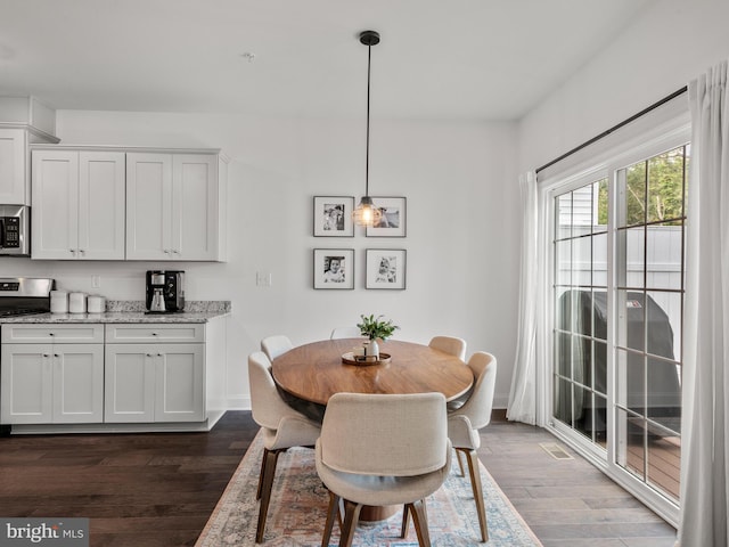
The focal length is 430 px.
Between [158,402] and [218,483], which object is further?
[158,402]

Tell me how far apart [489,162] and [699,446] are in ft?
9.83

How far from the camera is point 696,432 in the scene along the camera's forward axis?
1.84 m

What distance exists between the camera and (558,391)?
11.7 ft

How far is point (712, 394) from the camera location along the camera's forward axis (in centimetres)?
179

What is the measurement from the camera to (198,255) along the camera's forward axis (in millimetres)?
3734

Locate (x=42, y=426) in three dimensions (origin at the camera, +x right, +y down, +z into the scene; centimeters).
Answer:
(-259, 123, 343)

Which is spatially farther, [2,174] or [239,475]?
[2,174]

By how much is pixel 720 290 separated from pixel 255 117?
12.3 feet

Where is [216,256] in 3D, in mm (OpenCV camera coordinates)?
(-1289, -144, 3721)

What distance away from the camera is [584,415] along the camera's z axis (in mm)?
3180

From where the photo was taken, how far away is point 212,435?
340 cm

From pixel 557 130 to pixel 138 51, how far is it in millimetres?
3145

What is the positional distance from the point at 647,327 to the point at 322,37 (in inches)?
105

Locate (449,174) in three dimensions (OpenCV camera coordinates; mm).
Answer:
(830, -964, 4164)

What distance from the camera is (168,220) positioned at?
3.70 metres

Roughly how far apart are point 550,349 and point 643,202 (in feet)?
4.95

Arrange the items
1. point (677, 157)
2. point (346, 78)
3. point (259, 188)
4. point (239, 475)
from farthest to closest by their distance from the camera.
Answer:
point (259, 188) > point (346, 78) > point (239, 475) > point (677, 157)

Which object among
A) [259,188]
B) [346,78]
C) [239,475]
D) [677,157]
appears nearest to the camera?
[677,157]

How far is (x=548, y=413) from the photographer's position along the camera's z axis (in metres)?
3.60

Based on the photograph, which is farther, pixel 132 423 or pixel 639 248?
pixel 132 423

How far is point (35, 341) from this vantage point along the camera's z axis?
3.37 metres

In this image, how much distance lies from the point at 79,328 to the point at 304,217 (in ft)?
6.83
